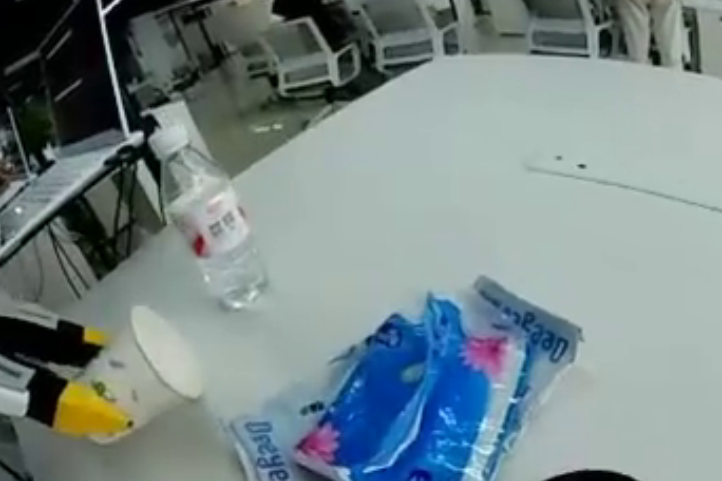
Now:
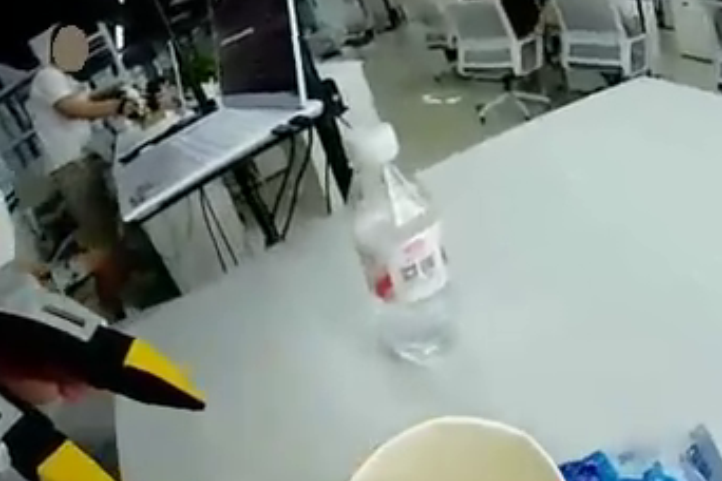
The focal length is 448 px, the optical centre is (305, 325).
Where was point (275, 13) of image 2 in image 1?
[100, 62]
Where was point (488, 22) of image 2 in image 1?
[302, 39]
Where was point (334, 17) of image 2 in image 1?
[160, 65]
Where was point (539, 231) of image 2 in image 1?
[337, 194]
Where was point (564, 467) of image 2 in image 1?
[372, 337]
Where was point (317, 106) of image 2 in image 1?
[139, 135]
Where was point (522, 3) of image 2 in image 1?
[335, 17]
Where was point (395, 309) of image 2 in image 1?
[214, 263]
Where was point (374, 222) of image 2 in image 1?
[187, 202]
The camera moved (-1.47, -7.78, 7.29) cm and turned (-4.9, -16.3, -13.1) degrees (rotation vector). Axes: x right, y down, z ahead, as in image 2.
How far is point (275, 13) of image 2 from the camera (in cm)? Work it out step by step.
Same point in image 1: (100, 62)
Lens distortion: too large to triangulate
Depth ≈ 43.2 cm
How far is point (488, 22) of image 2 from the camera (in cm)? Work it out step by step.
Same point in image 1: (302, 39)
Lens distortion: too large to triangulate
Depth ≈ 224.6 cm
